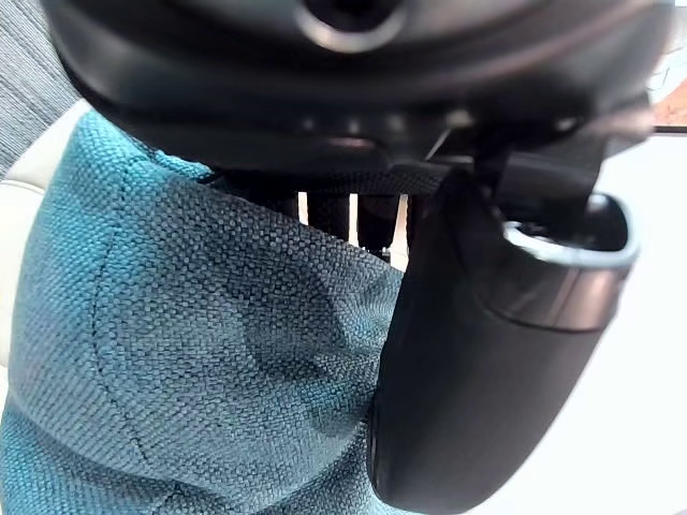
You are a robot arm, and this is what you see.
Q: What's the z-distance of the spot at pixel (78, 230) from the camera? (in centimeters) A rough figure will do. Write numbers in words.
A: six centimetres
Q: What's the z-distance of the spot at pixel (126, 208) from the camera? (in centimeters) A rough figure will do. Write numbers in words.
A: six centimetres
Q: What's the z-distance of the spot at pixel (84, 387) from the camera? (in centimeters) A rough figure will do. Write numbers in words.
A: six centimetres
